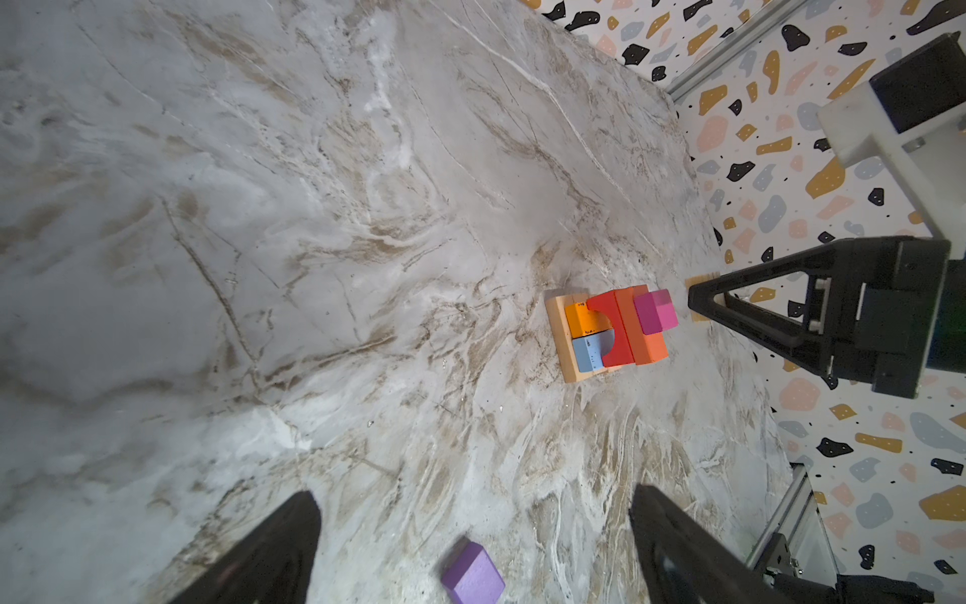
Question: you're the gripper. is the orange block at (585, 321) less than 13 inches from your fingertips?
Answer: Yes

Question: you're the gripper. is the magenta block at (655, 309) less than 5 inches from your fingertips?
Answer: No

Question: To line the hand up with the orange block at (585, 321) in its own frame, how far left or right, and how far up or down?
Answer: Right: 3.9 inches; down: 2.2 inches

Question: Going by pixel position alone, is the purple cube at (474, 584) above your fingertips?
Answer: No

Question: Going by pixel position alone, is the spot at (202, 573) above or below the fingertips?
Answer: Below

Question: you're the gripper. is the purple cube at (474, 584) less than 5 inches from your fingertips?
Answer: No

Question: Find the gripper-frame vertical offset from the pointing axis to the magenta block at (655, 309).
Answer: Down: 1.1 inches

